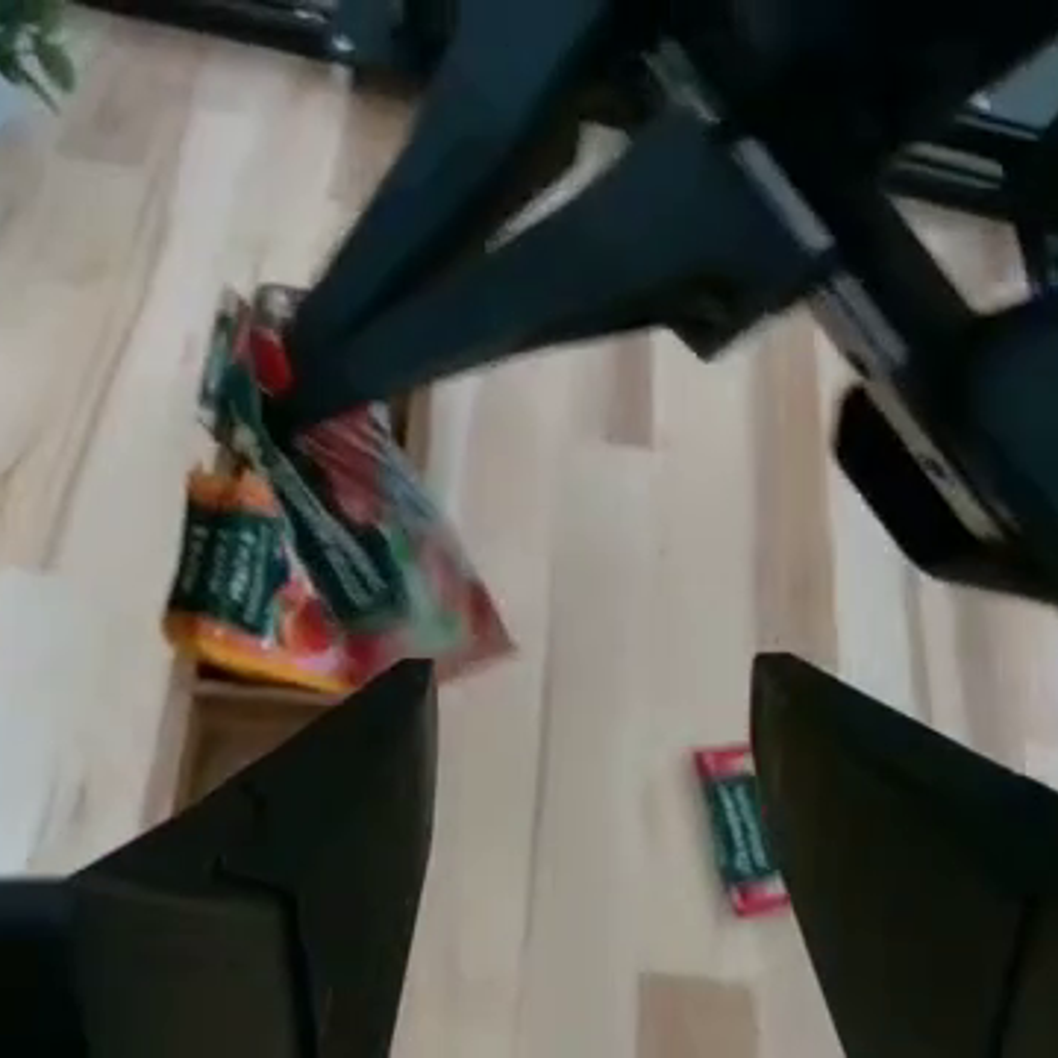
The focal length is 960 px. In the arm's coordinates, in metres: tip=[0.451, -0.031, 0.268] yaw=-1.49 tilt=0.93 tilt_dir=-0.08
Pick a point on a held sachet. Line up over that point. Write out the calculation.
Held sachet: pixel (357, 536)
Going straight down, the gripper lands at: (381, 993)
Gap right in the picture ≈ -0.029 m
Gap up in the picture ≈ 0.033 m
Picture right, in the arm's axes = (cos(yaw), sin(yaw)) = (cos(-1.49), sin(-1.49)) = (0.081, -0.997)
Picture up, in the arm's axes = (-sin(yaw), cos(yaw)) = (0.997, 0.081)
Move = gap right * picture right + gap up * picture up = -0.029 * (0.081, -0.997) + 0.033 * (0.997, 0.081) = (0.031, 0.032) m
Target = tip + move = (0.451, -0.031) + (0.031, 0.032) = (0.482, 0.001) m
Distance to move = sqrt(0.031^2 + 0.032^2) = 0.045 m
Lined up before moving (within 0.02 m)? 0.045 >= 0.02, so no
